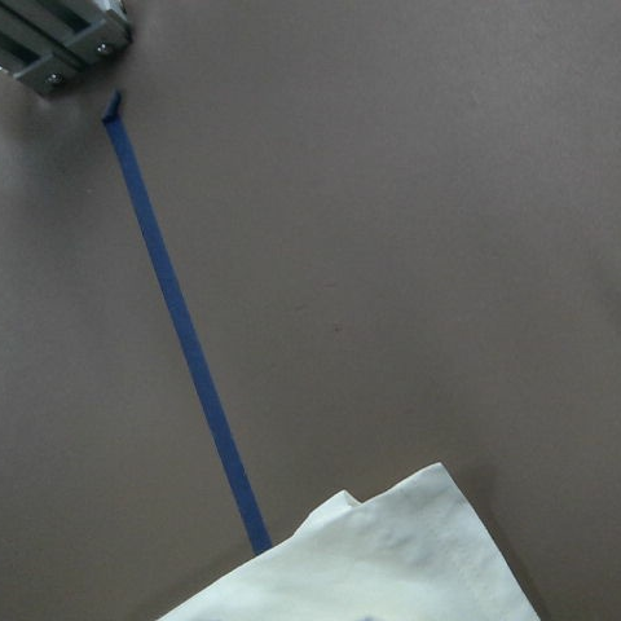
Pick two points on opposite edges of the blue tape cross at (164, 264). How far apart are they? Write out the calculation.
Real size ≈ 24.7 cm
Opposite edges: (110, 103), (261, 551)
Size in pixels = √((261 − 110)² + (551 − 103)²) = 473 px
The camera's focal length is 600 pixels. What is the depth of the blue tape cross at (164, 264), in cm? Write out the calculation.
Depth = focal length × real size / size in pixels = 600 × 24.7 / 473 = 31.3 cm
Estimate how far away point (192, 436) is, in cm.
30.1
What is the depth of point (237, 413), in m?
0.296
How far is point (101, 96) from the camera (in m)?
0.329
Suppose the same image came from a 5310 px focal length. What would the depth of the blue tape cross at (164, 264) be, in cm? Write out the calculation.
Depth = focal length × real size / size in pixels = 5310 × 24.7 / 473 = 277.3 cm
